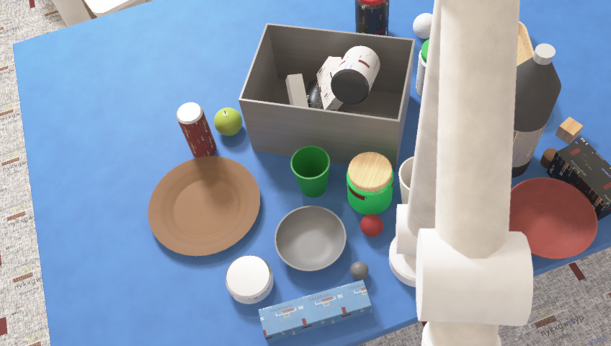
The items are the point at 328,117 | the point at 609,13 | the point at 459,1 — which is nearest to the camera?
the point at 459,1

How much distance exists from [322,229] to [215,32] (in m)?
0.597

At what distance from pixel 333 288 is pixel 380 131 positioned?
295mm

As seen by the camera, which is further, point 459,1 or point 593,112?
point 593,112

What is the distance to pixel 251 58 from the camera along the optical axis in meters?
1.400

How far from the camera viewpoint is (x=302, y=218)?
1.153 m

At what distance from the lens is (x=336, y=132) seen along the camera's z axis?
113.7cm

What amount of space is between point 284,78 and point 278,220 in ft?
1.162

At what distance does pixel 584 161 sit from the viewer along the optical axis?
3.605 ft

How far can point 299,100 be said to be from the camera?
1187mm

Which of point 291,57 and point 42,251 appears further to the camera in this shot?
point 291,57

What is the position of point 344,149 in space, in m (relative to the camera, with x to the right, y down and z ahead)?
(0.077, -0.046, 1.179)

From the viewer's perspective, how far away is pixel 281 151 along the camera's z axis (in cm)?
124.0

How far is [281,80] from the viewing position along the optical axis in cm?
135.4

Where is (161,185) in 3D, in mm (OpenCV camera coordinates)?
(-292, 26, 1218)

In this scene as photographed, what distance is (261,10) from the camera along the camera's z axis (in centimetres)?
148.1

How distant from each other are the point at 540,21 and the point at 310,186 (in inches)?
27.25
